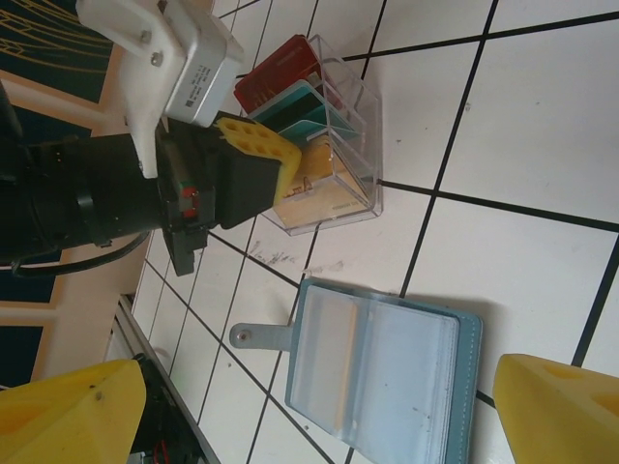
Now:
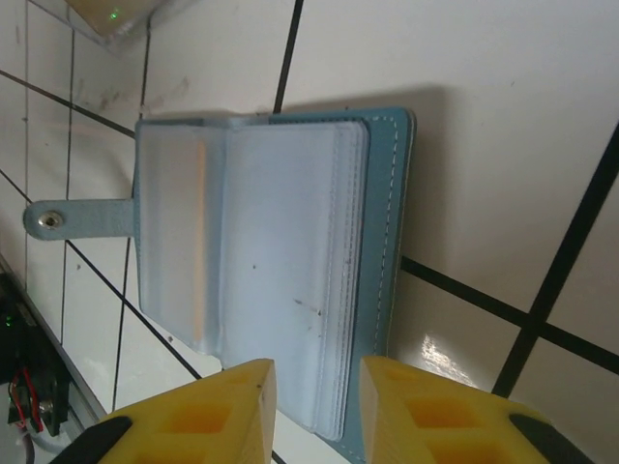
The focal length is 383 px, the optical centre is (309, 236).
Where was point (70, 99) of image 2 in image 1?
[245, 250]
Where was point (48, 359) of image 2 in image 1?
[186, 435]
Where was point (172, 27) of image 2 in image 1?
[335, 231]
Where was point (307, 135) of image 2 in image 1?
[424, 318]
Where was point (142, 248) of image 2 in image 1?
[297, 362]
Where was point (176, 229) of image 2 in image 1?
[329, 353]
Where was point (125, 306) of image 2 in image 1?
[268, 400]
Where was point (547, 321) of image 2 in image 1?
hidden
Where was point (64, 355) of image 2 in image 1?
[198, 433]
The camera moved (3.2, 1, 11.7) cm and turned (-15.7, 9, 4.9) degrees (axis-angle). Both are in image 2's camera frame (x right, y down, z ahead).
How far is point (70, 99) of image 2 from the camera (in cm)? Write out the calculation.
Match in image 1: (245, 250)
Lens distortion: small
Without the rotation = (245, 250) rotated by (15.7, -9, -4.9) degrees = (175, 150)
Disparity in x = 175 − 70 = 105 px
Pixels from centre = 175 − 309 = -134 px
Depth = (focal length × move right − pixels from centre × move ahead) ÷ disparity = (383 × 3.2 − (-134) × 11.7) ÷ 105 = (1225.6 − (-1567.8)) ÷ 105 = 2793.4 ÷ 105 = 26.6 cm
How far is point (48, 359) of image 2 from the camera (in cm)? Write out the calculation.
Match in image 1: (186, 435)
Lens distortion: small
Without the rotation = (186, 435) rotated by (15.7, -9, -4.9) degrees = (145, 335)
Disparity in x = 145 − 48 = 97 px
Pixels from centre = 145 − 309 = -164 px
Depth = (focal length × move right − pixels from centre × move ahead) ÷ disparity = (383 × 3.2 − (-164) × 11.7) ÷ 97 = (1225.6 − (-1918.8)) ÷ 97 = 3144.4 ÷ 97 = 32.4 cm
